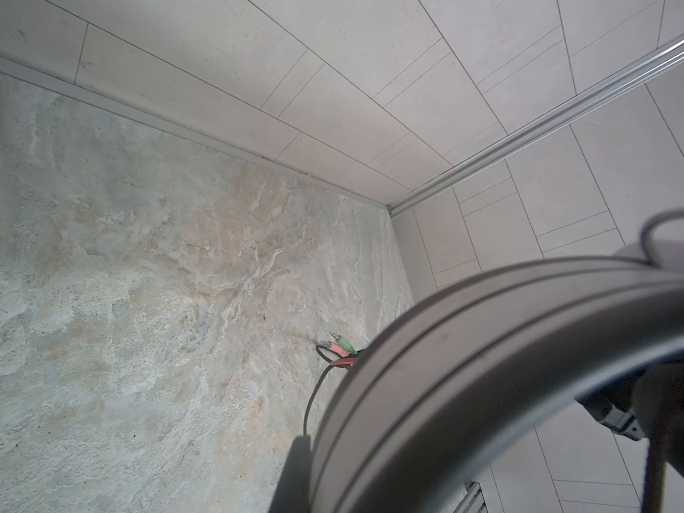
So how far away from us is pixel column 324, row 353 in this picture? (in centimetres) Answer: Depth: 53.5 centimetres.
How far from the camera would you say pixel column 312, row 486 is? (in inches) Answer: 2.7 inches or so.
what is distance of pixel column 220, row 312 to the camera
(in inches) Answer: Approximately 16.2 inches.
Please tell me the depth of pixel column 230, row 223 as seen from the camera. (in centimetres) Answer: About 47.6 centimetres.
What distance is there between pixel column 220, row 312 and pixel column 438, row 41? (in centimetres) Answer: 50.0 centimetres
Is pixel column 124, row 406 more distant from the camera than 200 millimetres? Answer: yes
